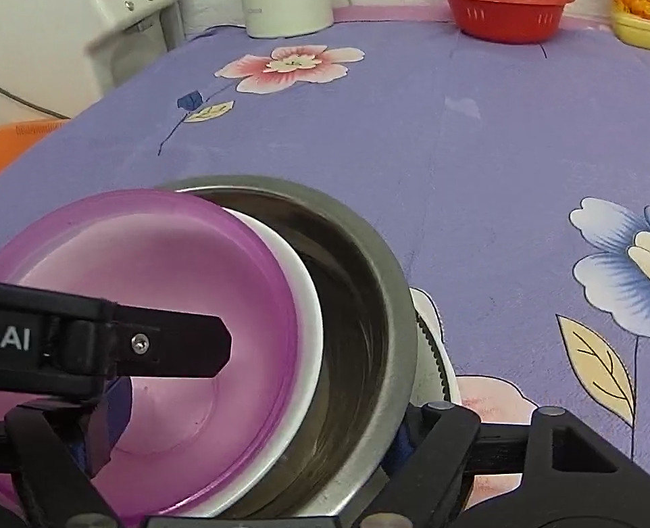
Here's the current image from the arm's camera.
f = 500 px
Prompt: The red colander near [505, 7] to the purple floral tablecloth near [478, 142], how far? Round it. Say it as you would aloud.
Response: Eleven inches

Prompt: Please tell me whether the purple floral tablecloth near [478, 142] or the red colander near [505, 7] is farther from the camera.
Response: The red colander

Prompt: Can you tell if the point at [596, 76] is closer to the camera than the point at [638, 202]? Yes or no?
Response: No

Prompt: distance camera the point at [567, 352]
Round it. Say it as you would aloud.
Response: Eight inches

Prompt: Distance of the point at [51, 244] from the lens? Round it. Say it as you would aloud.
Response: Five inches

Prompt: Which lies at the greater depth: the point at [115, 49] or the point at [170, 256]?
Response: The point at [115, 49]

